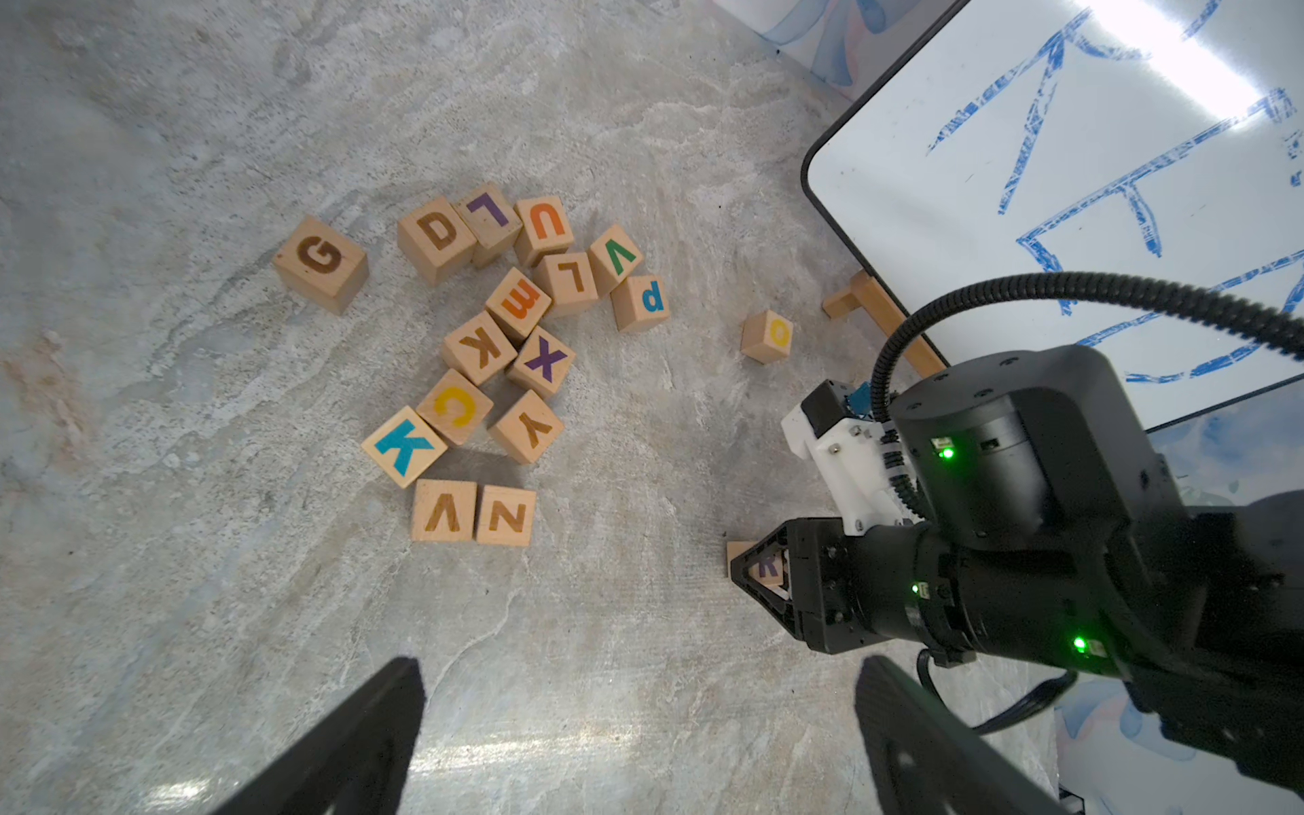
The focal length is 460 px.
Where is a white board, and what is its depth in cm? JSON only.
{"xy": [1048, 148], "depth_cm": 32.3}
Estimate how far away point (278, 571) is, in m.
0.23
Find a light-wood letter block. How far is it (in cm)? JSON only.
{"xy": [477, 352], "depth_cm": 25.7}
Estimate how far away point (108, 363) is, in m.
0.21
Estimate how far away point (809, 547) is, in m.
0.26
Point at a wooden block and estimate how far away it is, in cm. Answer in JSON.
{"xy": [319, 261], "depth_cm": 22.7}
